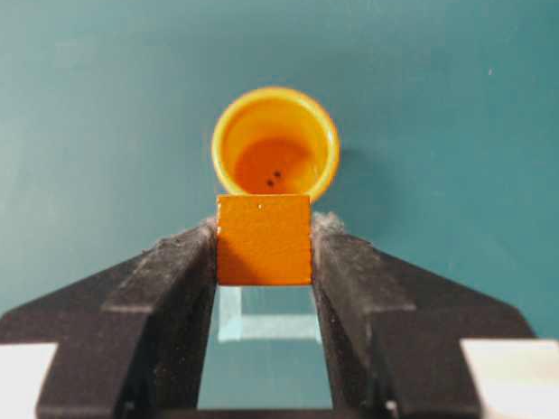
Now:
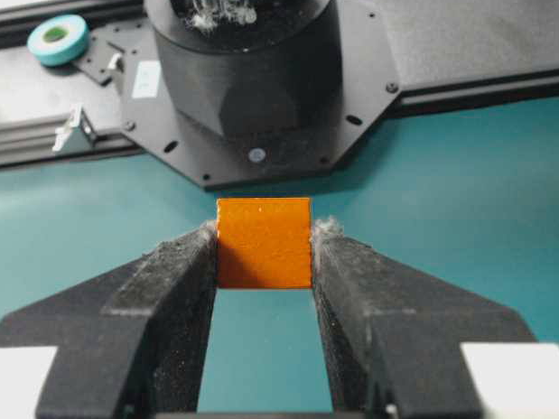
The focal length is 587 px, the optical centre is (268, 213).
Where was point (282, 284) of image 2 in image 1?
moved
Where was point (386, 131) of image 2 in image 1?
out of view
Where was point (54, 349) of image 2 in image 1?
on the gripper
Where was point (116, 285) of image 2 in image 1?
on the gripper
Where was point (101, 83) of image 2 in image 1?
out of view
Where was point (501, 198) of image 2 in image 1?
out of view
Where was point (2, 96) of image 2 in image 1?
out of view
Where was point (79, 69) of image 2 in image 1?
out of view
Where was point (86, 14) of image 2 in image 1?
out of view
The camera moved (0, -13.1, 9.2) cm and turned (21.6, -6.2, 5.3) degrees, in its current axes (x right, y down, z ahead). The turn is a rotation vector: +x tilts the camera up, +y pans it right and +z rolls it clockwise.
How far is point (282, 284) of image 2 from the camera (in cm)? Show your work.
Match in image 1: it moved, so can't triangulate
Estimated depth ≈ 15.7 cm
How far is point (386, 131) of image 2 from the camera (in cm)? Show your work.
Match in image 1: out of view, so can't triangulate
Estimated depth ≈ 37.4 cm
